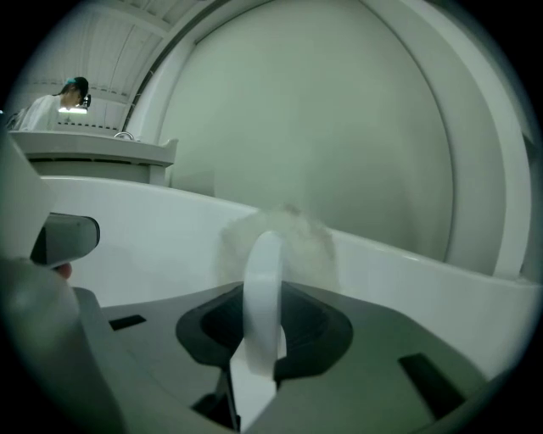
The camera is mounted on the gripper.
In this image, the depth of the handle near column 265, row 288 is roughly 93 mm.
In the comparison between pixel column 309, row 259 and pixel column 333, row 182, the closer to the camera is pixel column 309, row 259.
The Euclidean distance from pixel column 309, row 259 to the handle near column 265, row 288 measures 51 mm.
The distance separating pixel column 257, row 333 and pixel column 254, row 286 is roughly 41 mm.
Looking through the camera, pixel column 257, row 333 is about 81 mm away.
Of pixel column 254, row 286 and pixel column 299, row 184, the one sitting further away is pixel column 299, row 184.
